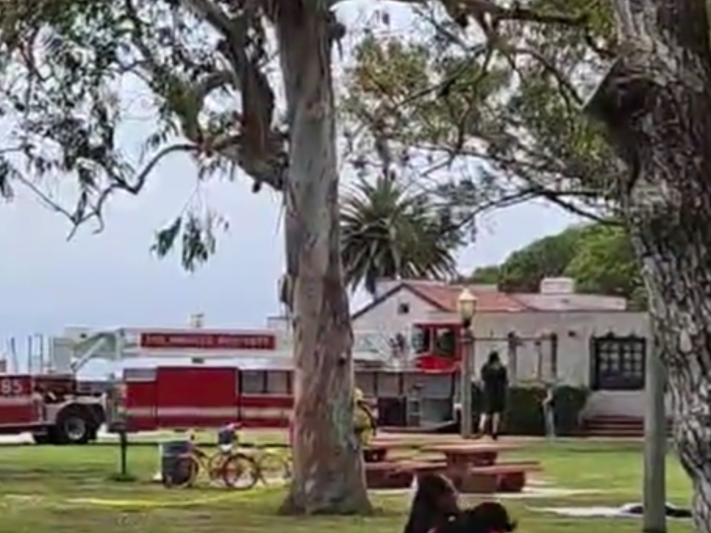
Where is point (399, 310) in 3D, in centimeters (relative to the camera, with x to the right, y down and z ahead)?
(122, 123, 6282)

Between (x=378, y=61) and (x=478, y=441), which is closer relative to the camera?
(x=378, y=61)

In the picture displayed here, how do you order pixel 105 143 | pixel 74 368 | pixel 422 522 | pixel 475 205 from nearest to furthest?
1. pixel 422 522
2. pixel 105 143
3. pixel 475 205
4. pixel 74 368

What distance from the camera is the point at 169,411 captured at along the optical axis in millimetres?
47546

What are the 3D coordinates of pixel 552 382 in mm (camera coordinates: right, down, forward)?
(4923, 2903, 56403)

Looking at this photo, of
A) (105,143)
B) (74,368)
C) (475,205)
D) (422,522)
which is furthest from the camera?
(74,368)

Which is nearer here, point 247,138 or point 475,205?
point 247,138

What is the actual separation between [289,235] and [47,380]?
23478 millimetres

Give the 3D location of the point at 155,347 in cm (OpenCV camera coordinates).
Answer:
(-466, 189, 5187)

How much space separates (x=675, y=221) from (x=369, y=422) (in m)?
26.2

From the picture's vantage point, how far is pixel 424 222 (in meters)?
44.9

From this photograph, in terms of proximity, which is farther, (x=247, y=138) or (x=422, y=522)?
(x=247, y=138)

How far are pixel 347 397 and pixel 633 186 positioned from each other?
63.5 ft

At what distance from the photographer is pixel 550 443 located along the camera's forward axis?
4860cm

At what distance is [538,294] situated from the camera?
6309 cm

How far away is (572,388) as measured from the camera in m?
55.2

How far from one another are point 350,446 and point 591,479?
889cm

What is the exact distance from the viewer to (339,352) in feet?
83.8

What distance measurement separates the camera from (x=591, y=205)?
4341 cm

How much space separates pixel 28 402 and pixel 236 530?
960 inches

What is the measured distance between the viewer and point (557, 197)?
42923 mm

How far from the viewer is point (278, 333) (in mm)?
52232

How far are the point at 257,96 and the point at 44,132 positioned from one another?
10.5 ft
